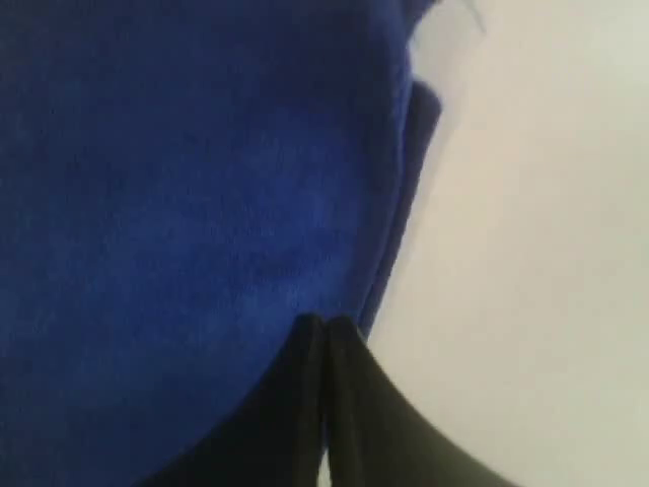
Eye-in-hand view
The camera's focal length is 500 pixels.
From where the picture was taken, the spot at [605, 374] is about 6 inches away.
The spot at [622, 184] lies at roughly 6 inches from the camera.
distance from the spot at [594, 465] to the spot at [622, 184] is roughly 3 inches
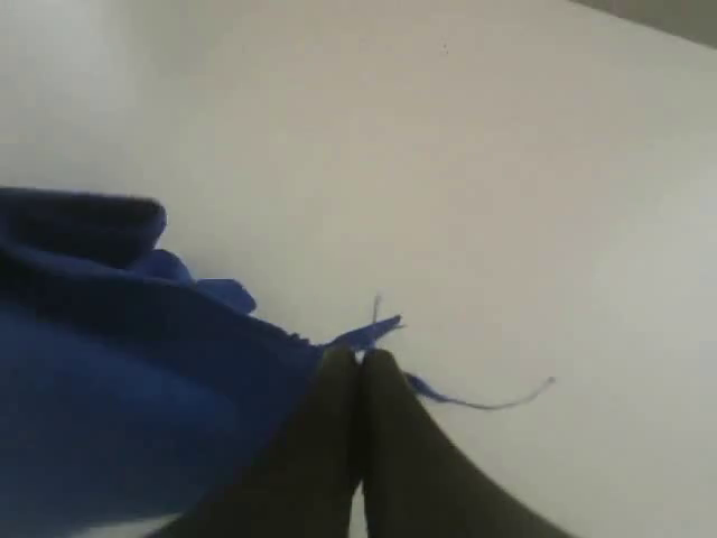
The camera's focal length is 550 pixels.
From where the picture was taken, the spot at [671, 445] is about 14 inches away.
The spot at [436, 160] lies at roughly 16 inches from the camera.
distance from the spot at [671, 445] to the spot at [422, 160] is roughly 10 inches
